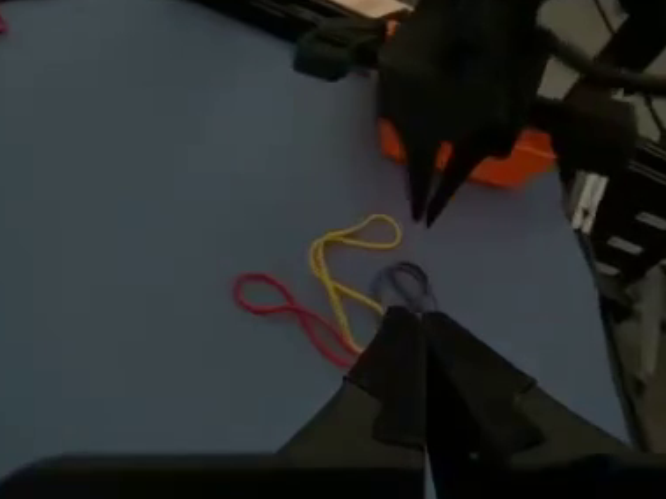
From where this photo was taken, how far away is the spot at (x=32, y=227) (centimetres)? Somewhere near 30.4 cm.
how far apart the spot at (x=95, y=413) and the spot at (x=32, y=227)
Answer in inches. The distance is about 4.2 in.
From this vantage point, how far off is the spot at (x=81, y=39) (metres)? I'd say 0.408 m.
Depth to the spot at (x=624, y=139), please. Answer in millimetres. The spot at (x=624, y=139) sits about 265 mm away.
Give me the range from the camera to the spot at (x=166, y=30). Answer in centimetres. Somewhere near 45.1 cm.
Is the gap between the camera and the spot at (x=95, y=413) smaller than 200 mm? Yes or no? No.
